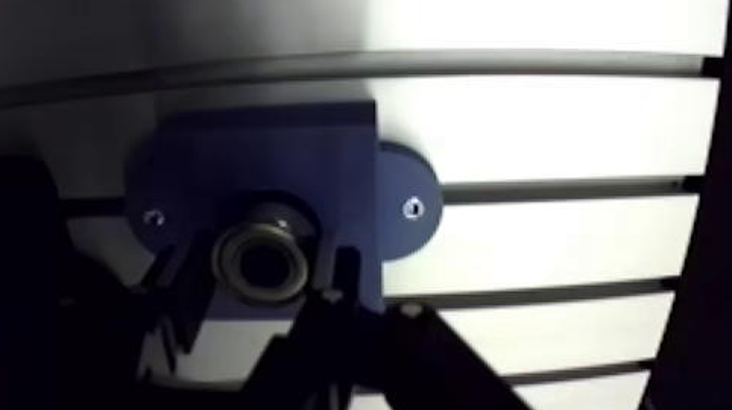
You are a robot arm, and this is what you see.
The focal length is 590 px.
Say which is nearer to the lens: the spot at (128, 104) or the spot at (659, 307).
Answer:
spot at (128, 104)
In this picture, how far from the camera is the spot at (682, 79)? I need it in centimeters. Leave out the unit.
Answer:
19.3
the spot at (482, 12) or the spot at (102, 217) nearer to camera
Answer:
spot at (482, 12)
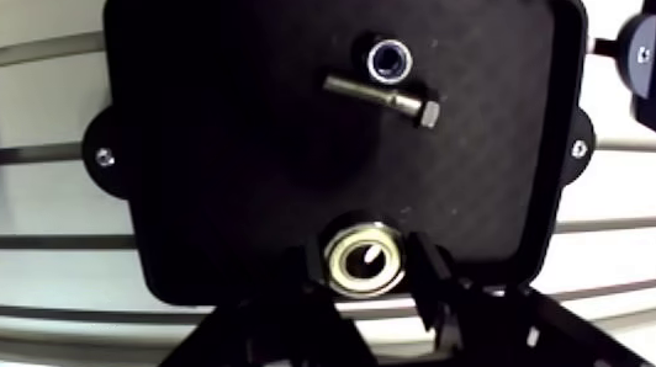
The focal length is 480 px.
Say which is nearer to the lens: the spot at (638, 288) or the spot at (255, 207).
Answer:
spot at (255, 207)
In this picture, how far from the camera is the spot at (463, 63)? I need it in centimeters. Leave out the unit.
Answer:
19.2
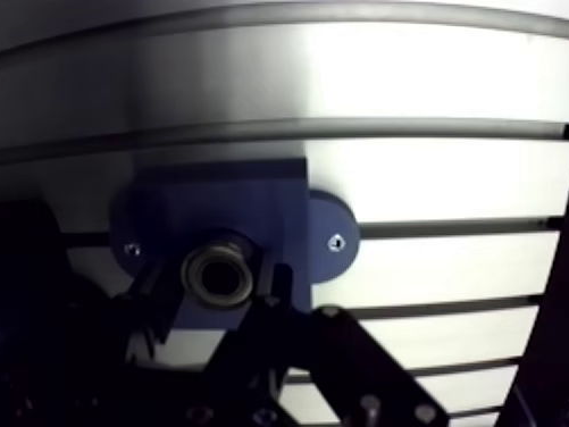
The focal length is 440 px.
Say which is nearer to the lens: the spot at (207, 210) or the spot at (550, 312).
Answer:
spot at (207, 210)
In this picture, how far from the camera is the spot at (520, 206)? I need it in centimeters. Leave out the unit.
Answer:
19.3
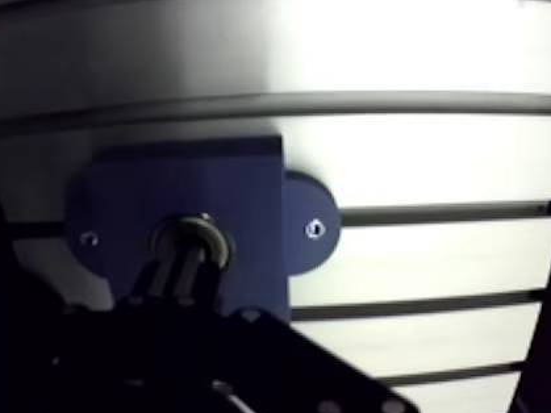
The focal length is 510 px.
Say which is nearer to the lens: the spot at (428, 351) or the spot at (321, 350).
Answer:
spot at (321, 350)
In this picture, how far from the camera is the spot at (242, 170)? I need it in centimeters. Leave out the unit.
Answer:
17.9
